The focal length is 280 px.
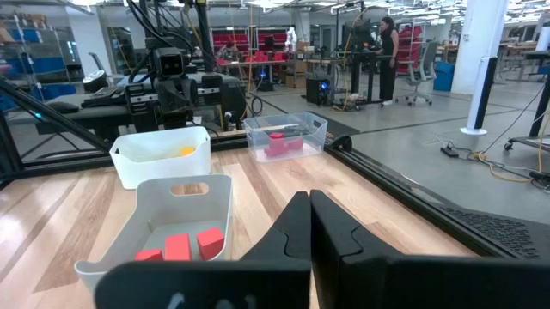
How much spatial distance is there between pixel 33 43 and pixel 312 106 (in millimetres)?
4409

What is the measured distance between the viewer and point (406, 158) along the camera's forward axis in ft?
9.20

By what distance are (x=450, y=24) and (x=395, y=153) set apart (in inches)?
134.37

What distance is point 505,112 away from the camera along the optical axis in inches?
163.81

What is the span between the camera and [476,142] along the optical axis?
3166 millimetres

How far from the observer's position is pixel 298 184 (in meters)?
0.56

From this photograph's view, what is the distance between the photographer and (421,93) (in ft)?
16.33

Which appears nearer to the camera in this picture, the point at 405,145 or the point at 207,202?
the point at 207,202

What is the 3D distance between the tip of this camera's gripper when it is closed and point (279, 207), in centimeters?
38.2

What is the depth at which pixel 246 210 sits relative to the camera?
0.47 metres

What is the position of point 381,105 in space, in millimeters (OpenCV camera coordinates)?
(1849, -910, 4976)

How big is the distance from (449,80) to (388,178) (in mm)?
5612

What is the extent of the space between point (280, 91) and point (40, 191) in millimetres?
5312

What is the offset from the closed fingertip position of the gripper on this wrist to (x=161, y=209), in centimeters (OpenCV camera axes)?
(-18.9, 6.2, 31.2)

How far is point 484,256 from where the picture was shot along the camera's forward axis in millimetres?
351

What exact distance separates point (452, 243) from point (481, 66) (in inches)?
148.72

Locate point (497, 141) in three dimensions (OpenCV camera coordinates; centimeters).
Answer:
(249.6, -16.8, 315.0)

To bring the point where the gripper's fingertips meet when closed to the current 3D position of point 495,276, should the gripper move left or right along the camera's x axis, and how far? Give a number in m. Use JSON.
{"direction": "right", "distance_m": 0.017}

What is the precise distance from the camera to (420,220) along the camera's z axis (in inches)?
17.06

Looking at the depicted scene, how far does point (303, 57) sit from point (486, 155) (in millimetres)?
3187

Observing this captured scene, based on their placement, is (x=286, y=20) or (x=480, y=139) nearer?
(x=480, y=139)

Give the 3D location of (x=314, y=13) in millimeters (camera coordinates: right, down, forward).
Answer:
(620, -2446, 4746)

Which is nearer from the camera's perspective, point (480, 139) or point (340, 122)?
point (480, 139)

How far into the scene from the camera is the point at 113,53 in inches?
175.18

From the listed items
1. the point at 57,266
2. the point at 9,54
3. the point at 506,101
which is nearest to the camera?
the point at 57,266

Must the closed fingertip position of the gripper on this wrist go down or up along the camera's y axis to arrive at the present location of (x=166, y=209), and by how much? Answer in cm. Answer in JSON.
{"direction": "down", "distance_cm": 6.4}

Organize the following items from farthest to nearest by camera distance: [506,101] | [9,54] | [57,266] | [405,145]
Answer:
1. [506,101]
2. [9,54]
3. [405,145]
4. [57,266]
